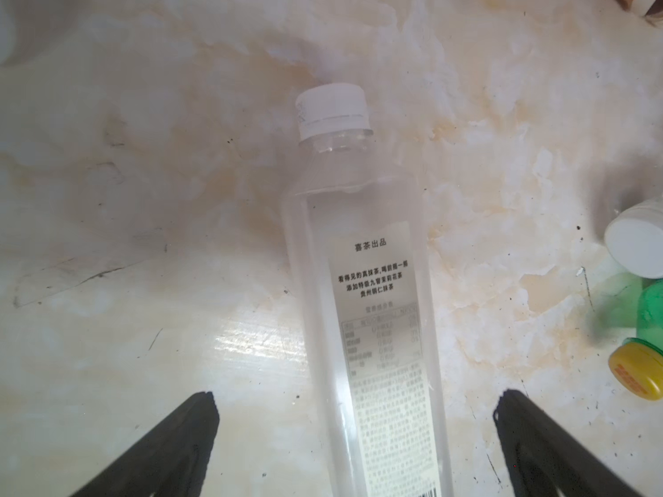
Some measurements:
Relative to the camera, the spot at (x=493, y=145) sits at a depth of 0.17 metres.
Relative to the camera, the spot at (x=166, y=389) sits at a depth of 0.17 metres.
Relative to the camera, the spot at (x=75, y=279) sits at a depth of 0.15 metres.
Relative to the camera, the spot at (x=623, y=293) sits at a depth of 0.21 metres.
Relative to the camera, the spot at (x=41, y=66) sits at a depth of 0.14 metres.
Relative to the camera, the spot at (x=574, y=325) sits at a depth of 0.20 metres.
